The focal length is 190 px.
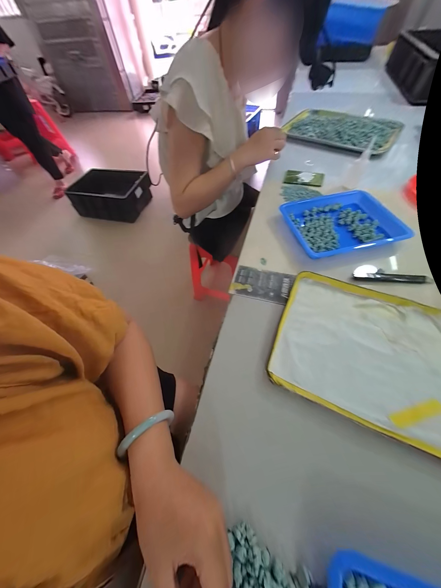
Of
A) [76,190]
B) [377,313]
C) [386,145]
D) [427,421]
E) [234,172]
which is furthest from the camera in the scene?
[76,190]

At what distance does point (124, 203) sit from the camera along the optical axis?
159.9 cm

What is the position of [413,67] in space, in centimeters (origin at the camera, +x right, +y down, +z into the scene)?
(76.0, -88.9, 75.8)

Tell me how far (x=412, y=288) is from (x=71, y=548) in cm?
52.4

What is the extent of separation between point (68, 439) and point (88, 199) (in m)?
1.981

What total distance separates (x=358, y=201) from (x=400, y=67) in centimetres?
106.6

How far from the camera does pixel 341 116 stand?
69.4 cm

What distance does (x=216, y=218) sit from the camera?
0.708 metres

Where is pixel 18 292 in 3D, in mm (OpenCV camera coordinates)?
(-153, -1, 146)

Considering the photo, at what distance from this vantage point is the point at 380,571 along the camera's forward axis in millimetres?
162

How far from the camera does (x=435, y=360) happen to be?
10.21 inches

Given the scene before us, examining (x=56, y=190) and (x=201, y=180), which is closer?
(x=201, y=180)

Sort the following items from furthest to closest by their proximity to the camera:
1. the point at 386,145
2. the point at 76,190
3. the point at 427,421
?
1. the point at 76,190
2. the point at 386,145
3. the point at 427,421

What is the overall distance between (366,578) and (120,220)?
2.115 meters

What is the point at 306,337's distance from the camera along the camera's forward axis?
11.51 inches

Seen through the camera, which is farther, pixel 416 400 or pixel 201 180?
pixel 201 180

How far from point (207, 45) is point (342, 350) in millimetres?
672

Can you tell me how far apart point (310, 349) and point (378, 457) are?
5.24 inches

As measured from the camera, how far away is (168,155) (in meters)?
0.597

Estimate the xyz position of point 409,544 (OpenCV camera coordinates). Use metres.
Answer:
(0.172, 0.228, 0.175)

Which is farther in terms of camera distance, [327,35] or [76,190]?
[76,190]

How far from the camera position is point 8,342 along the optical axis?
0.421 feet

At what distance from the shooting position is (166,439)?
22.0 cm
